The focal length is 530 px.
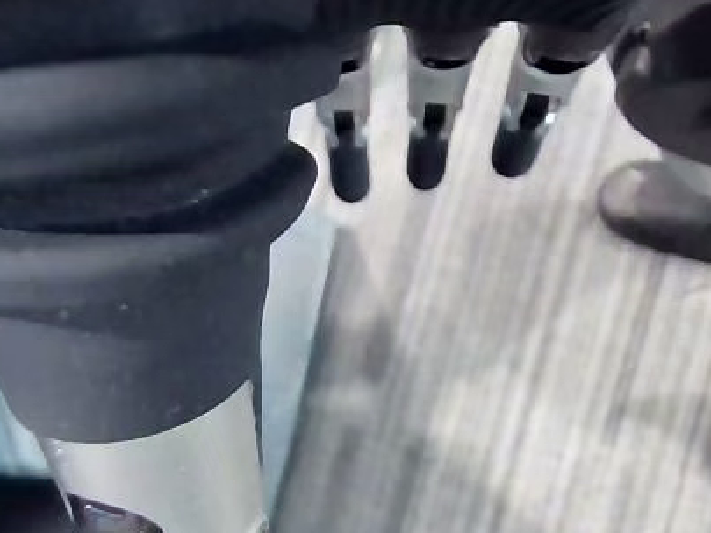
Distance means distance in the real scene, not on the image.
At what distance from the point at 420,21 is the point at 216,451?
7.0cm

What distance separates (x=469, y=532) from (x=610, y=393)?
175 mm

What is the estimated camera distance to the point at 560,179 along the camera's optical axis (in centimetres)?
45.5

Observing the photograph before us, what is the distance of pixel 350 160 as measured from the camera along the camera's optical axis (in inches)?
5.89

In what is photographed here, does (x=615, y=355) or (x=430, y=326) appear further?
(x=430, y=326)

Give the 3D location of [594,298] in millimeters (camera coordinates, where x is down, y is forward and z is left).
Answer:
(27, 431, -201)

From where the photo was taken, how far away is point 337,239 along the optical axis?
563mm

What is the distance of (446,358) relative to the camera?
19.49 inches

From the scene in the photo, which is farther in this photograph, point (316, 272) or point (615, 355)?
point (316, 272)

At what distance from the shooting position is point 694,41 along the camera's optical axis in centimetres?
14.1

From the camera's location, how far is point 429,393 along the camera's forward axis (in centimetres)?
50.1

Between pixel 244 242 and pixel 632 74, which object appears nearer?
pixel 244 242

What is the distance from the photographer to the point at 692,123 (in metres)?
0.161

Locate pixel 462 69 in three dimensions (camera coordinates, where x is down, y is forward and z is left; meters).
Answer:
(-0.044, 0.115, -0.024)

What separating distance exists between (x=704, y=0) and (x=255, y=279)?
14.8cm

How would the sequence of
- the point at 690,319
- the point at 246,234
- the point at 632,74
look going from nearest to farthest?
1. the point at 246,234
2. the point at 632,74
3. the point at 690,319

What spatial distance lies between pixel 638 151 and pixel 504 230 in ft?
0.427

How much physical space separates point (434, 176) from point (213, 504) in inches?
3.80

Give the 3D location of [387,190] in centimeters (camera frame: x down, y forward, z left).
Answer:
(-8.0, 54.9, -3.3)

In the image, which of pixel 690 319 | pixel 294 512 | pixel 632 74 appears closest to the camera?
pixel 632 74

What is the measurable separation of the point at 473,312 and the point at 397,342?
3.29 inches

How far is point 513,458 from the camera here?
0.454 meters

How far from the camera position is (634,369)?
0.411m
